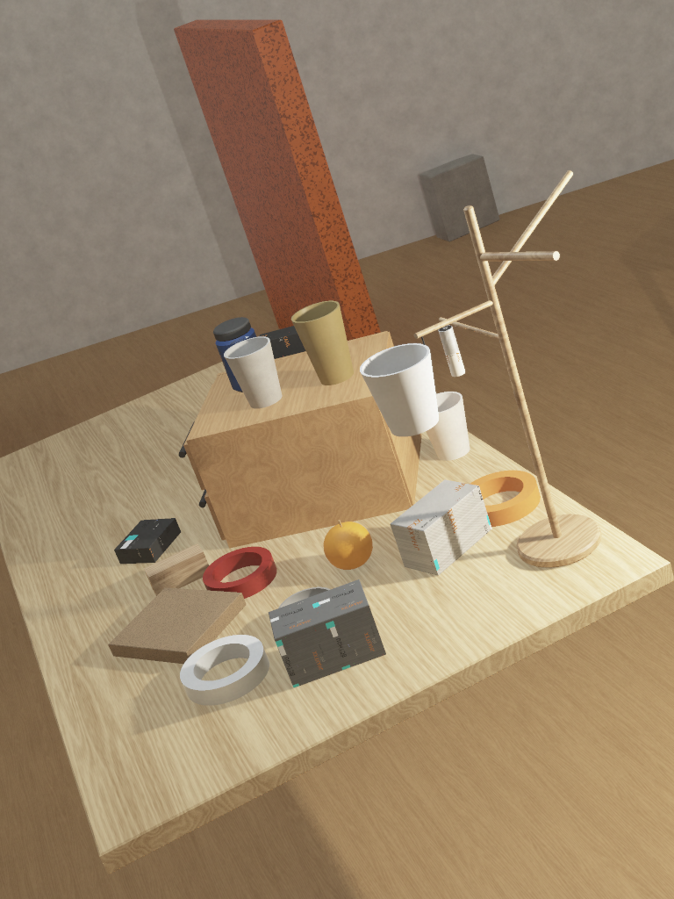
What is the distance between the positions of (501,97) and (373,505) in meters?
3.423

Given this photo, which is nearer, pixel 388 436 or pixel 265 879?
pixel 388 436

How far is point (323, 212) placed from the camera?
3.675 m

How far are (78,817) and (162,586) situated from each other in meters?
0.831

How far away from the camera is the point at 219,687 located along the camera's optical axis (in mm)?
1568

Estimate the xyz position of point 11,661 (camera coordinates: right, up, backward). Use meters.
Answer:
(-0.792, -0.516, -3.099)

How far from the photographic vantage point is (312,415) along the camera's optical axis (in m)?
1.822

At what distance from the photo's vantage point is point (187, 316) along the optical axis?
519.5cm

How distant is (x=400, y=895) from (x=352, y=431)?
0.771m

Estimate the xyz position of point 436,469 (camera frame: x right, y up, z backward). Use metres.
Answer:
(0.154, -0.030, -1.962)

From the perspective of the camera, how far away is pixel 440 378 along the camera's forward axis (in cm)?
382.9

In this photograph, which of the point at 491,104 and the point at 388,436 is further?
the point at 491,104

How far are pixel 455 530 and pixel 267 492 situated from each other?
326 millimetres

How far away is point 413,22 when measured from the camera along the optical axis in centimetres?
479.5

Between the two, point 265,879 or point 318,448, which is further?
point 265,879

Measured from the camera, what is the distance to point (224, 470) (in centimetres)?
187.9

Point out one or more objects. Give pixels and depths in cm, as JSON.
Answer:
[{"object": "cup", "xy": [255, 370], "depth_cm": 185.2}]

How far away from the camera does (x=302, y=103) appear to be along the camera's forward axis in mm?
3556
